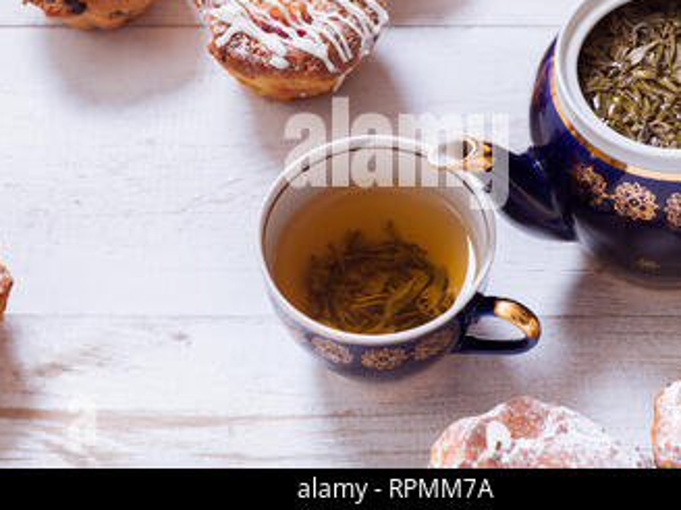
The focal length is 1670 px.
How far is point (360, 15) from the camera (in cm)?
65.3
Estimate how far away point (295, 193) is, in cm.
61.3
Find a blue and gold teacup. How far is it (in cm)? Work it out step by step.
Location: (418, 338)
Edge pixels: (297, 160), (484, 353)
Span in the image = sqrt((484 - 297)**2 + (353 - 160)**2) = 269 px
True span ~ 9.7 cm
Depth = focal length * true span / span in the image = 1670 * 9.7 / 269 = 60.2 cm
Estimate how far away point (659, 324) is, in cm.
64.1
